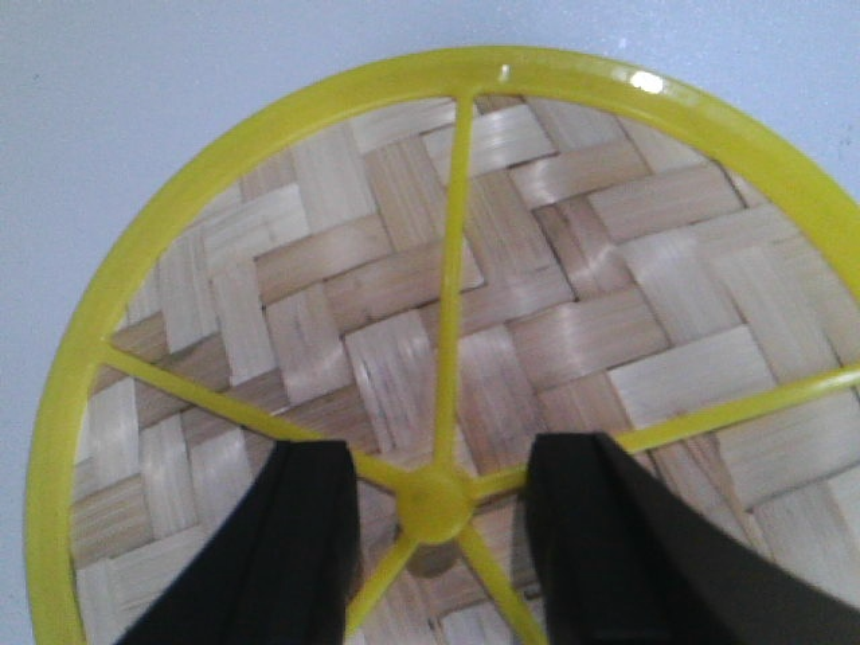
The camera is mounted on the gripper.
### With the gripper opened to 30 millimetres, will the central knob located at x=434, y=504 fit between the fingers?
yes

